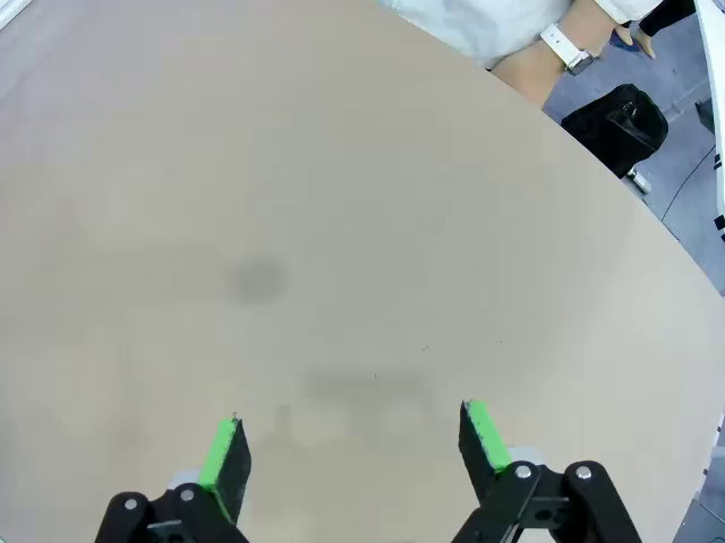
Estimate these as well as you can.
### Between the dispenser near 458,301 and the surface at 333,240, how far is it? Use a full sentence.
The camera can't see the dispenser from here.

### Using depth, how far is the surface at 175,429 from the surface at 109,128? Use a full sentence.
distance from the surface at 175,429 to the surface at 109,128 is roughly 22.3 cm

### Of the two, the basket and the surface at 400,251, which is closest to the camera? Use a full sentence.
I don't see any basket in this image.

